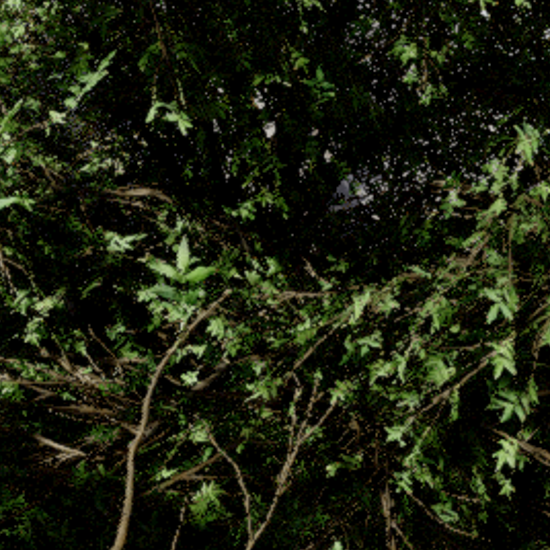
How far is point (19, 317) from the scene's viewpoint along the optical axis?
392 cm

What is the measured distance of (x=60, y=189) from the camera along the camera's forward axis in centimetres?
470

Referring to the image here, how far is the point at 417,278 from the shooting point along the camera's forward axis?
366 centimetres

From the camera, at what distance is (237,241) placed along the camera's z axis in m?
6.21

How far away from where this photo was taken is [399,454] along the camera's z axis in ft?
10.7

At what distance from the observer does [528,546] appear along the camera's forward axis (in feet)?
16.2

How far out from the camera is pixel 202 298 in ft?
11.2

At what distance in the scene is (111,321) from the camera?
4457 millimetres
